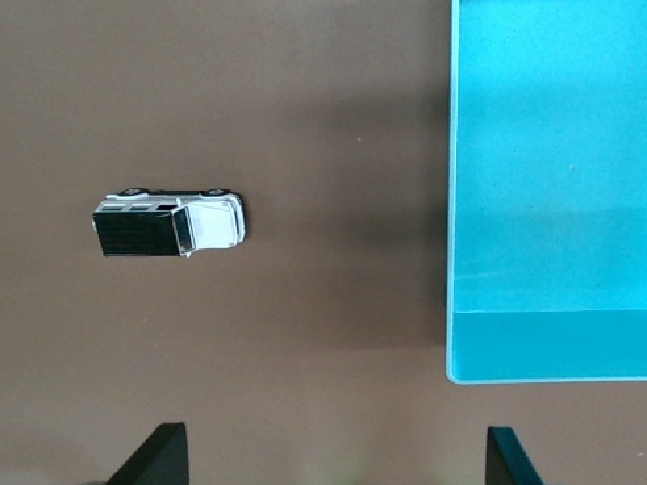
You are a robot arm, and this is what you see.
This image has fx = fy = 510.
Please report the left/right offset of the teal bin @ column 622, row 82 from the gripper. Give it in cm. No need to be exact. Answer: right by 22 cm
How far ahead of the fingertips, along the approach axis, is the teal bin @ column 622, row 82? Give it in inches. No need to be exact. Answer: 11 in
